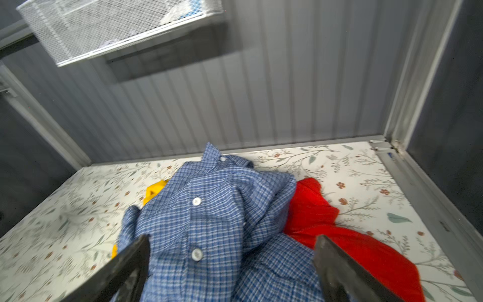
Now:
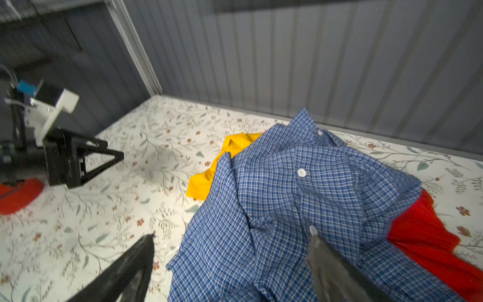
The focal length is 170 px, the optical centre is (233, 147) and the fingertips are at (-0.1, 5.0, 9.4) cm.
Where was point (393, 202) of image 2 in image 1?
[271, 199]
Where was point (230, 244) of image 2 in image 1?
out of view
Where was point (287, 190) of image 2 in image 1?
[182, 224]
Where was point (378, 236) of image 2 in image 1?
[268, 234]
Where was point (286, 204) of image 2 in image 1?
[178, 238]
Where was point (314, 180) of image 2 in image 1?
[207, 204]
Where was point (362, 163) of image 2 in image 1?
[243, 175]
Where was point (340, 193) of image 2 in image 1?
[227, 208]
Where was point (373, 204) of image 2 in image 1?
[257, 207]
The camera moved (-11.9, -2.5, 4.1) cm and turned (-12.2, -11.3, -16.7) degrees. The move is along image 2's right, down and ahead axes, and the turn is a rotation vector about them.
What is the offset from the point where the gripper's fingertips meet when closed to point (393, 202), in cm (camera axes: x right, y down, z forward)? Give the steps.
Same point in image 1: (271, 199)
Lens distortion: small
Corrected for the turn = (271, 199) rotated by (12.2, 11.3, 16.7) degrees = (293, 177)
Shift in x = 293 − 393 = -100 px
Pixels from centre = 293 − 233 = 60 px
Depth = (focal length × move right − pixels from centre × move ahead) / shift = (170 × (-11.9) − 60 × 4.1) / (-100) = (-2023 − 246) / (-100) = -2269 / (-100) = 22.7 cm
Right of the camera ≈ 21.6 cm
Down from the camera ≈ 7.0 cm
From the fingertips = (right, down, depth) − fingertips = (21.6, 7.0, 22.7) − (-0.1, 5.0, 9.4) = (21.7, 2.0, 13.3) cm
Between the fingers? no
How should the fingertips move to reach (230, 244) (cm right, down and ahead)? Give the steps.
Same point in image 1: out of view, so can't triangulate
Depth by eye ≈ 22.4 cm
Right of the camera ≈ -0.3 cm
Down from the camera ≈ 12.1 cm
From the fingertips = (right, down, depth) − fingertips = (-0.3, 12.1, 22.4) − (-0.1, 5.0, 9.4) = (-0.2, 7.1, 13.0) cm
Between the fingers? no
